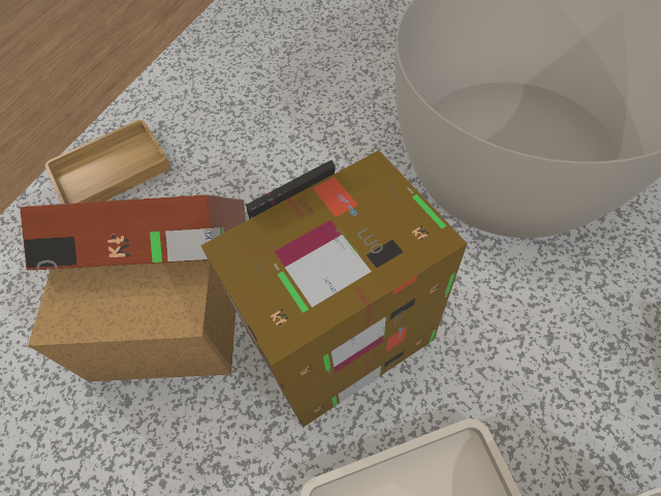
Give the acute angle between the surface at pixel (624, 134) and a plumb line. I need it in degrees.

21 degrees

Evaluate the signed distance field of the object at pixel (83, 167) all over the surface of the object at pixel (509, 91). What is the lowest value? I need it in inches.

7.2 inches

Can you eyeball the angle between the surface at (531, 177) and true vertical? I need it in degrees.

2 degrees

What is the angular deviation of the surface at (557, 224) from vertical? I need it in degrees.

15 degrees

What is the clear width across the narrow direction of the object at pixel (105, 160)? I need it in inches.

2.0 inches

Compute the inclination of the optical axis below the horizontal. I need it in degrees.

59 degrees

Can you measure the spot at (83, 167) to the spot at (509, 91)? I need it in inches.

13.9 inches

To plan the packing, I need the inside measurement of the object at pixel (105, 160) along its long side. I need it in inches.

3.1 inches

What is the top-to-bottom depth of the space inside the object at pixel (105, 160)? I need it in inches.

0.3 inches

